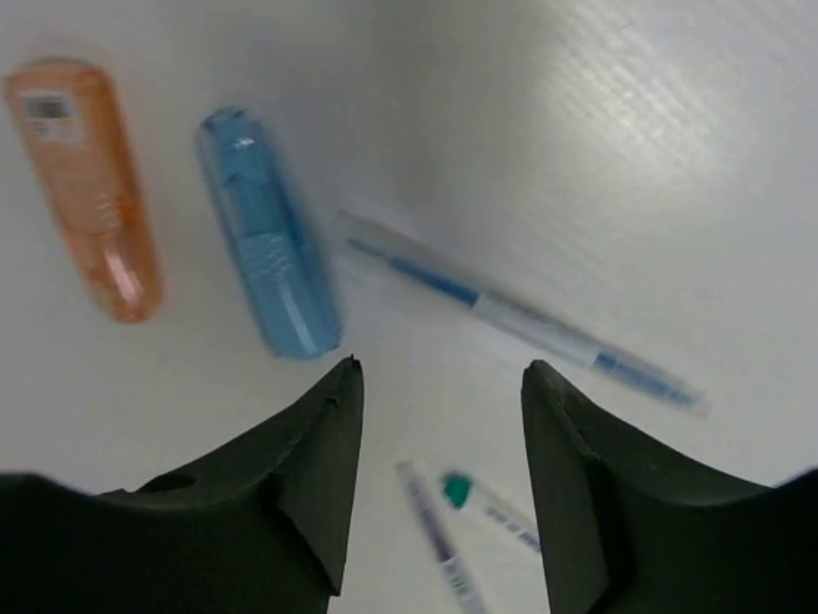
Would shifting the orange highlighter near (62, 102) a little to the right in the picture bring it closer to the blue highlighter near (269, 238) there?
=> yes
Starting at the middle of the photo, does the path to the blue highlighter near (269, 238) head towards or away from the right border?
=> away from
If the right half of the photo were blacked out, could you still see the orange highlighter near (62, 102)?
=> yes
